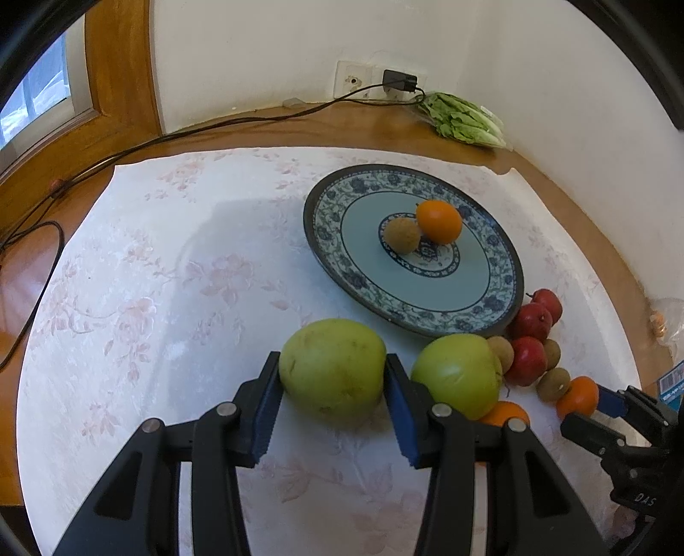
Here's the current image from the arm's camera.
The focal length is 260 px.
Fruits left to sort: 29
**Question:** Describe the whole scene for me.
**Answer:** A dark gripper holds a yellow-green fruit above a table covered with a pale flowered cloth. Behind it is a patterned plate with an orange fruit and a small brown round item on it, and more fruit is gathered to the right. Leafy greens and a cable lie near the wall at the back.

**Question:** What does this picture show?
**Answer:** It shows a robot gripper holding a fruit over a table set with a decorated plate and assorted small fruits.

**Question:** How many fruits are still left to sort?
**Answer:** 29 fruits

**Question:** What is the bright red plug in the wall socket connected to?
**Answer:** The plug in the wall socket is black, not red, and it is connected to a dark cable.

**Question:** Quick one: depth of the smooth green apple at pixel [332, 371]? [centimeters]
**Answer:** Around 9.1 centimetres

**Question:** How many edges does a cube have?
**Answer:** 12 edges

